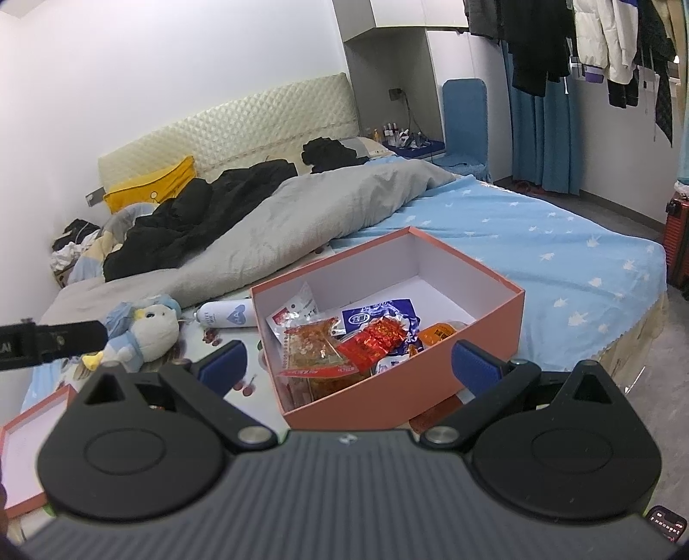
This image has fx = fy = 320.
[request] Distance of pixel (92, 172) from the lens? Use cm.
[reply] 157.1
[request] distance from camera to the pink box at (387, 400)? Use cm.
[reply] 33.2
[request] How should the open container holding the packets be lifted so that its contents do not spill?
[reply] It should be gripped securely by its walls and kept level while being lifted, as it has no lid in place.
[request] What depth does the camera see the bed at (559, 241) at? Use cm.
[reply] 63.3
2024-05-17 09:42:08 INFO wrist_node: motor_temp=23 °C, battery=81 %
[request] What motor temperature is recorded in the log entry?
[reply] The recorded motor temperature is 23 °C.
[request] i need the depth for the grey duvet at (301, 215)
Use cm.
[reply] 86.1
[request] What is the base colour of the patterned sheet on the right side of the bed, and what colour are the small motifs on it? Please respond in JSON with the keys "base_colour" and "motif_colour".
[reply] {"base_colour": "light blue", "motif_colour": "white"}
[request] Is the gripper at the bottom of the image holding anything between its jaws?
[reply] No object appears to be held between the gripper's jaws, which are spread wide apart.
